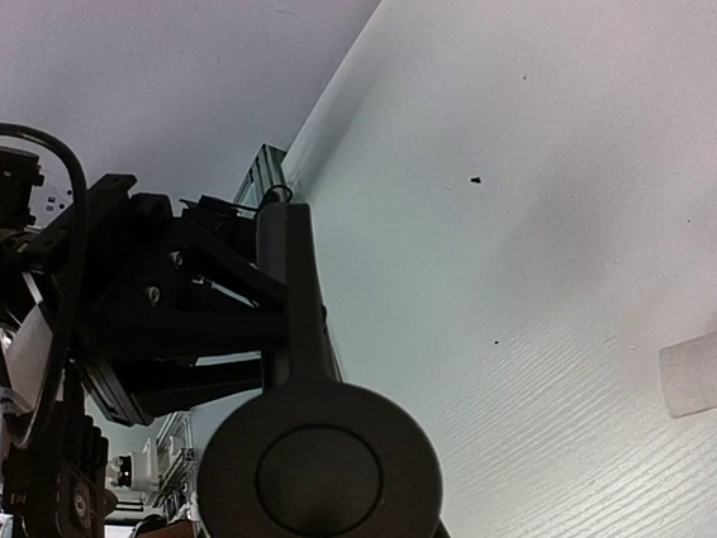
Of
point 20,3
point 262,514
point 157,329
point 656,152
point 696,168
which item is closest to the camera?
point 262,514

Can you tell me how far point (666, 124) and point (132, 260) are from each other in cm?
29.8

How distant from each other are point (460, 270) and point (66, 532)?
31.3cm

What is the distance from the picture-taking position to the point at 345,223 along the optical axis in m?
0.507

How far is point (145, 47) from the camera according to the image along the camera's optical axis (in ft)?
1.715

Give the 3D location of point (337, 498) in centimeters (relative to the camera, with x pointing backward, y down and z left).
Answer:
(-4.8, 2.8, 0.2)

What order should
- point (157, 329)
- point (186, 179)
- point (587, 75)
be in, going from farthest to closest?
point (186, 179), point (587, 75), point (157, 329)

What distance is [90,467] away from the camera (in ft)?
0.383

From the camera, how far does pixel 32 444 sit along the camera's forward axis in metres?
0.102

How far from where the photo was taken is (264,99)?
0.646m

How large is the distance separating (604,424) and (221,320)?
0.723ft

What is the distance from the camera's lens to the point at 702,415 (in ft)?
0.566

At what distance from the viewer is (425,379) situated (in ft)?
1.151

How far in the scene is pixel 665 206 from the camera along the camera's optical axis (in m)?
0.213

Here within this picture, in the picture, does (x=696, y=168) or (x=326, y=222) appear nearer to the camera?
(x=696, y=168)

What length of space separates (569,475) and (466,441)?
3.48 inches

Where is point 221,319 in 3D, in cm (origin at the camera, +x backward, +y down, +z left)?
(-14.1, 1.7, 4.6)

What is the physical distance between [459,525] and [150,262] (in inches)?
11.15

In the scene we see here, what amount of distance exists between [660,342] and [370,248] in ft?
0.991

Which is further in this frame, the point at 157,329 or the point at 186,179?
the point at 186,179

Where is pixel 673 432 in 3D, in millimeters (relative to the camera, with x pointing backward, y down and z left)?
(-184, 88, -171)

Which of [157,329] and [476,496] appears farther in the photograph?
[476,496]

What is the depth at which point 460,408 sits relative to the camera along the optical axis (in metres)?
0.314
